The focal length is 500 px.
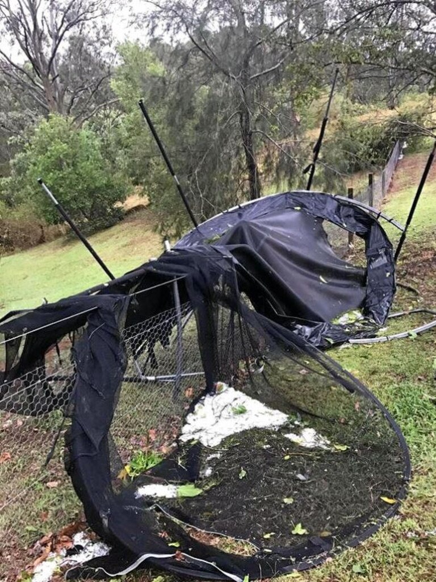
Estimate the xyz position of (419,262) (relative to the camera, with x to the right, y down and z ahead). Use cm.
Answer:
(288, -41, 720)

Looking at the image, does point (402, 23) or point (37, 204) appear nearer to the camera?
point (402, 23)

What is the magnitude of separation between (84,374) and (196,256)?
1.35 m

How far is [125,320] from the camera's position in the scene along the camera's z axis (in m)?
3.30

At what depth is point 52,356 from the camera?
10.3ft

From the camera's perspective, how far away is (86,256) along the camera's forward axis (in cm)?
1683

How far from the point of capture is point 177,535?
2.52m

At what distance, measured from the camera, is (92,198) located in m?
20.0

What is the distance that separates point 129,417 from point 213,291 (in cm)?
108

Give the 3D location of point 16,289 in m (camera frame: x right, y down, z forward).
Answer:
(-5.66, -0.04, 14.16)

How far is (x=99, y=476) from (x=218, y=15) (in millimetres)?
8228

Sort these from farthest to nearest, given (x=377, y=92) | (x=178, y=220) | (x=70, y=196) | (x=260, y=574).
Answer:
(x=70, y=196)
(x=178, y=220)
(x=377, y=92)
(x=260, y=574)

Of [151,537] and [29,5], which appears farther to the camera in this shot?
[29,5]

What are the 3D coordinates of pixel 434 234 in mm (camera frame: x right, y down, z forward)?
(3644, -950, 8477)

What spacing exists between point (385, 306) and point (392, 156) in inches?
400

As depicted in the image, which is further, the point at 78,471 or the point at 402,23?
the point at 402,23

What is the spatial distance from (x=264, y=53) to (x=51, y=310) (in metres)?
7.38

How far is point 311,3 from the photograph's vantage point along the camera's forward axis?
6.46 meters

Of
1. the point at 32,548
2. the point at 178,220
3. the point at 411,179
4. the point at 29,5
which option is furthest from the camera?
the point at 29,5

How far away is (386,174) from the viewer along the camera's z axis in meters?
13.1

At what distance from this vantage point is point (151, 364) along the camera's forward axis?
149 inches

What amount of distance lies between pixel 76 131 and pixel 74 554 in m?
20.5

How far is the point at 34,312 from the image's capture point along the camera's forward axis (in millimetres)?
2838
